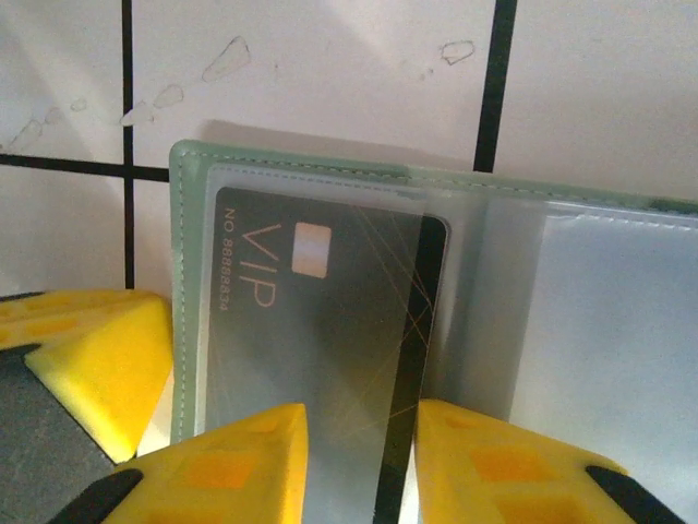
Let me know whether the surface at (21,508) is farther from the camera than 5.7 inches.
No.
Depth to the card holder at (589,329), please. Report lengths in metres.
0.074 metres, roughly.
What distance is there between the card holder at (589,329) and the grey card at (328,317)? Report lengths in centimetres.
I'd say 4.9 centimetres.
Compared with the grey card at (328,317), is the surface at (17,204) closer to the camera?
No.
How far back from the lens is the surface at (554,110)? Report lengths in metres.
About 0.080 metres.
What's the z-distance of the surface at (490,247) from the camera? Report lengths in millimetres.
78 millimetres from the camera.
